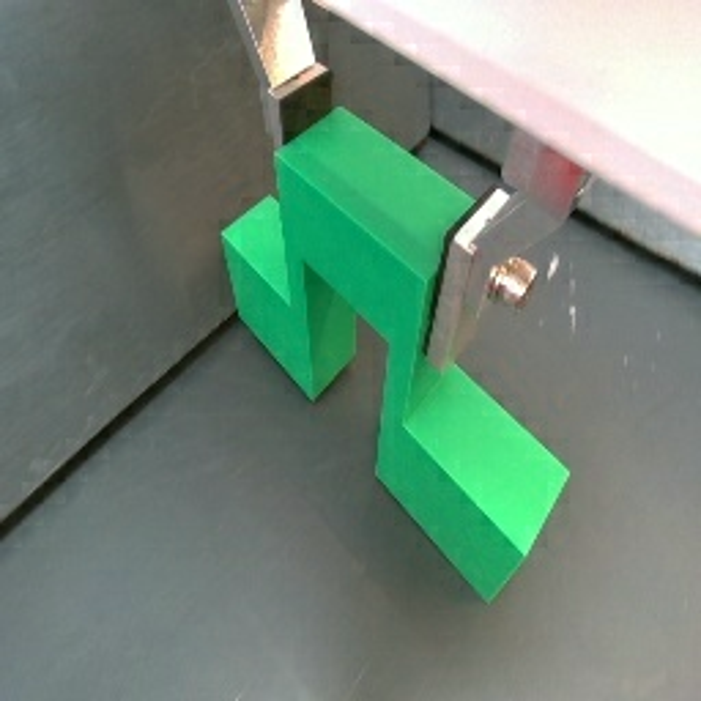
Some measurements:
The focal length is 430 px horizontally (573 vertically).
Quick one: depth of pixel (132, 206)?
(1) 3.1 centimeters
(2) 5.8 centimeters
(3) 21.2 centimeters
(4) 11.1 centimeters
(3) 21.2 centimeters
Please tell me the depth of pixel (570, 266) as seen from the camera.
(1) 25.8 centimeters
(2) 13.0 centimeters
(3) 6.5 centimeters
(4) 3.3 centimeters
(1) 25.8 centimeters
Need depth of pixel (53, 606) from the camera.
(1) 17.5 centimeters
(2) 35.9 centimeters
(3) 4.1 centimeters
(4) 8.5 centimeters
(1) 17.5 centimeters
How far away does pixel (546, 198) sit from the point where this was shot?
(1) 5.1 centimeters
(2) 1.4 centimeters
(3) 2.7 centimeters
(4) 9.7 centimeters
(4) 9.7 centimeters
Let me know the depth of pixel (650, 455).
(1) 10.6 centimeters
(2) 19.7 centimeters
(2) 19.7 centimeters
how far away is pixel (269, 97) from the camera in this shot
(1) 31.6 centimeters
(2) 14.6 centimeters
(2) 14.6 centimeters
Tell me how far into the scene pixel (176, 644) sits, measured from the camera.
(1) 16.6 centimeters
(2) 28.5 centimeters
(1) 16.6 centimeters
